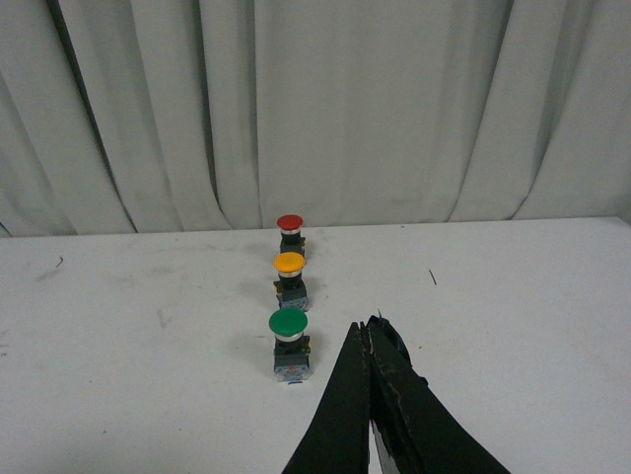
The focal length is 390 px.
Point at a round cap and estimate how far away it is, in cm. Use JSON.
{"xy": [288, 321], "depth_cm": 38.6}
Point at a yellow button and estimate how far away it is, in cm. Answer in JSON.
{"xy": [288, 262], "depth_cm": 47.4}
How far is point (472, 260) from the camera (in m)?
0.60
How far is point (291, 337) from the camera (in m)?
0.38
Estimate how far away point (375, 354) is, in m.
0.08
